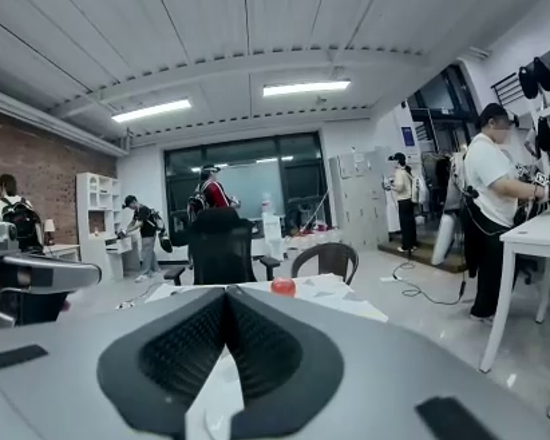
> Which sits further from the lens, the spot at column 371, row 121 or the spot at column 240, row 114?
The spot at column 371, row 121.
> So how far is the spot at column 228, row 150 from the spot at column 75, row 155?
9.9 feet.
> I'd like to know how much farther the spot at column 75, row 155 is than the spot at column 216, row 40 from where the camera is.
2.3 feet.
> Am I right that the spot at column 38, row 157 is closer to the camera than the spot at column 331, row 131, or not? True or false?
True.
> Looking at this photo, what's the depth of the spot at column 228, row 150?
13.2 feet.
> Now find how far the spot at column 371, row 121 is from the spot at column 240, row 114.
9.6 feet.
